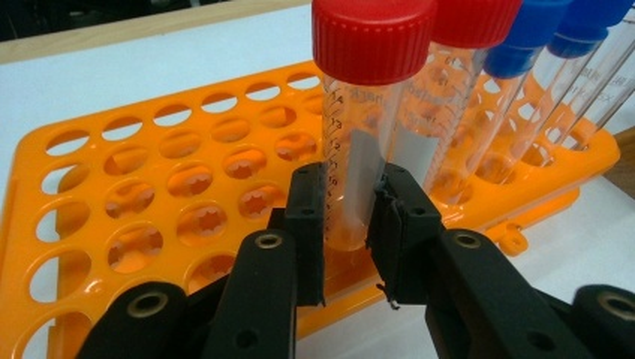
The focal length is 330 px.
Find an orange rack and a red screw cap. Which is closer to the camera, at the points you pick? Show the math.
Orange rack: pixel (149, 180), depth ≈ 12.9 cm
Red screw cap: pixel (372, 33), depth ≈ 4.4 cm
Comparison: 4.4 < 12.9
Closer: red screw cap
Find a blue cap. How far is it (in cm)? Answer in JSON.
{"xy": [568, 42], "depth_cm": 8.5}
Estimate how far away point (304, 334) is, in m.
0.128
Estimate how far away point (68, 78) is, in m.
0.258
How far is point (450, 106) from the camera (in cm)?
6.7
